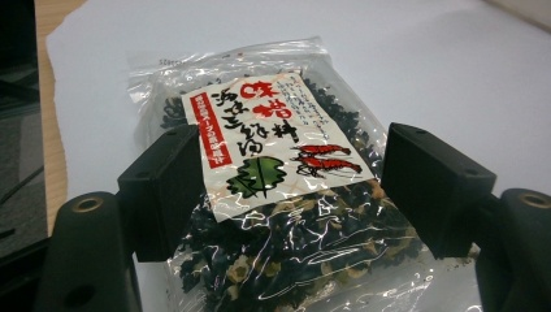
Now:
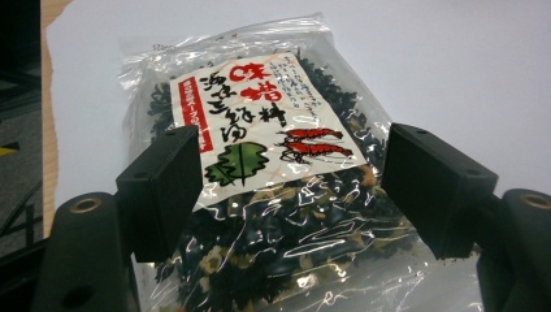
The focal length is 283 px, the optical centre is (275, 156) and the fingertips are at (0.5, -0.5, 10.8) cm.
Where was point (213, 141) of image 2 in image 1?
[231, 154]
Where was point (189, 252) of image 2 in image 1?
[215, 261]
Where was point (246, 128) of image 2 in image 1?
[261, 143]
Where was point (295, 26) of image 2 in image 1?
[296, 48]
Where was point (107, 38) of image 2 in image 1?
[112, 50]
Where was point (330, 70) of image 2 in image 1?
[333, 91]
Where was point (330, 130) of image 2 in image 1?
[339, 147]
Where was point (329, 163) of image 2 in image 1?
[341, 177]
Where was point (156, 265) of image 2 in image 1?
[181, 275]
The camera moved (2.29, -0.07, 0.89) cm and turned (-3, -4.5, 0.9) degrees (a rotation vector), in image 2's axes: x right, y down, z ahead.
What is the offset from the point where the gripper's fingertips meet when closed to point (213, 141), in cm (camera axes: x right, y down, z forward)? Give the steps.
Same point in image 1: (231, 154)
Lens distortion: small
With the camera's turn undone = (231, 154) rotated by (3, 4.5, -0.9) degrees = (253, 140)
Disparity in x = 253 - 213 = 40 px
Pixels from centre = 253 - 275 = -22 px
Depth = (focal length * move right - pixels from centre * move ahead) / disparity = (283 * 2.29 - (-22) * 0.89) / 40 = (648.07 - (-19.58)) / 40 = 667.65 / 40 = 16.7 cm
Right of the camera = (x - centre x) * depth / focal length = (213 - 275) * 16.7 / 283 = -3.7 cm
Down from the camera = (y - centre y) * depth / focal length = (141 - 156) * 16.7 / 283 = -0.9 cm
Offset = (right, down, depth) - fingertips = (-3.7, -0.9, 16.7) - (0.5, -0.5, 10.8) = (-4.2, -0.4, 5.9) cm
Between the fingers? no
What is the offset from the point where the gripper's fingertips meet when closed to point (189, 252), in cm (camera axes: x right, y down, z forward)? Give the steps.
Same point in image 1: (215, 261)
Lens distortion: small
With the camera's turn undone = (215, 261) rotated by (3, 4.5, -0.9) degrees = (240, 244)
Disparity in x = 240 - 189 = 51 px
Pixels from centre = 240 - 275 = -35 px
Depth = (focal length * move right - pixels from centre * move ahead) / disparity = (283 * 2.29 - (-35) * 0.89) / 51 = (648.07 - (-31.15)) / 51 = 679.22 / 51 = 13.3 cm
Right of the camera = (x - centre x) * depth / focal length = (189 - 275) * 13.3 / 283 = -4.0 cm
Down from the camera = (y - centre y) * depth / focal length = (252 - 156) * 13.3 / 283 = 4.5 cm
Offset = (right, down, depth) - fingertips = (-4.0, 4.5, 13.3) - (0.5, -0.5, 10.8) = (-4.5, 5.0, 2.5) cm
Between the fingers? no
